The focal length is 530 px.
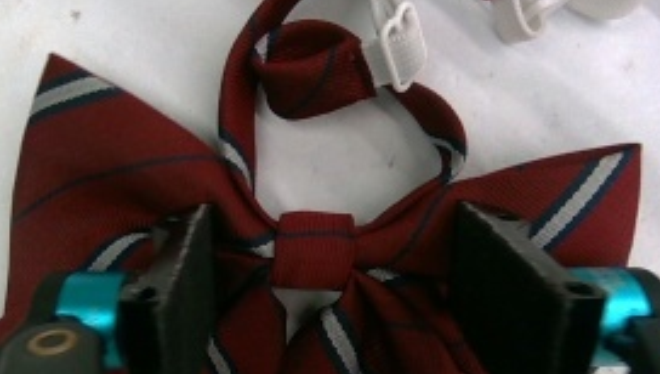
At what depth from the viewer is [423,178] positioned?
121mm

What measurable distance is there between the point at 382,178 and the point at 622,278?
2.08 inches

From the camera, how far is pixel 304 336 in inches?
4.22

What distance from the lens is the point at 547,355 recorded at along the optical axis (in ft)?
0.23

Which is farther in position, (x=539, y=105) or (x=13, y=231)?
(x=539, y=105)

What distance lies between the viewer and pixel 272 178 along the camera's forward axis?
0.390 feet

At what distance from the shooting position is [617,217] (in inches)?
4.12

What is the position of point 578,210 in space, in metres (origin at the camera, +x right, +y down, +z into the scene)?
(0.045, 0.004, 0.101)

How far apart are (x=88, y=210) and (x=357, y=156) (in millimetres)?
59

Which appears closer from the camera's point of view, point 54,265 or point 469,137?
point 54,265

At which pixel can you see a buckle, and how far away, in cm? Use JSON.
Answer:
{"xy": [396, 30], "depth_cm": 10.5}

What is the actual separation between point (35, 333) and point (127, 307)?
0.038 ft

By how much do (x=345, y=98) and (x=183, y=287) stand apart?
5.6 cm

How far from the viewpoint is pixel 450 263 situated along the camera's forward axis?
0.09 meters

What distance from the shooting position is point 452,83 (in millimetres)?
126

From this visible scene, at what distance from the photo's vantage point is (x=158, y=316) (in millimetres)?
63

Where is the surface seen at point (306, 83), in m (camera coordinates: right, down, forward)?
(-0.005, -0.020, 0.107)
